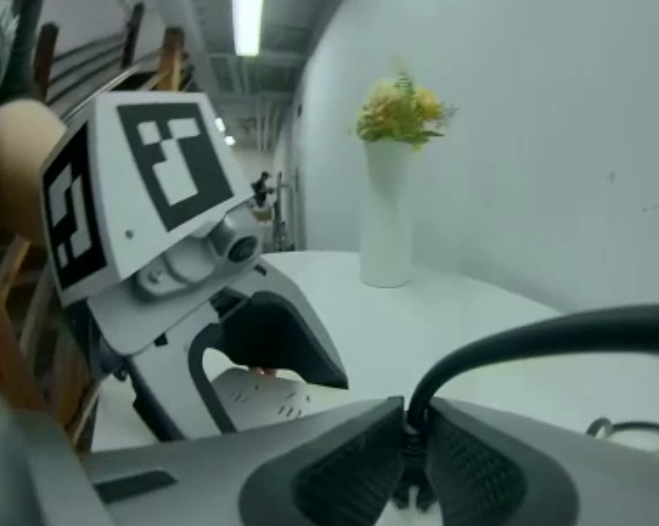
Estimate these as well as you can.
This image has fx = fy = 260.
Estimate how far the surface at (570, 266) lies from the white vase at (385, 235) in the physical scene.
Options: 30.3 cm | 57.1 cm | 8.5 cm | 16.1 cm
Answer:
30.3 cm
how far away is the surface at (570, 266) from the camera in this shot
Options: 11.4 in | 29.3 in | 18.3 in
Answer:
11.4 in
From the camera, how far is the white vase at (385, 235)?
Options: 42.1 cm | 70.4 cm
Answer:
42.1 cm
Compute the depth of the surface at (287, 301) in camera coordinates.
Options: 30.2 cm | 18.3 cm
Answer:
18.3 cm
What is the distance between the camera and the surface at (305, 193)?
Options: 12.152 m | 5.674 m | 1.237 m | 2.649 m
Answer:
2.649 m
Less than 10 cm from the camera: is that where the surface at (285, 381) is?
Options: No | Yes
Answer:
No
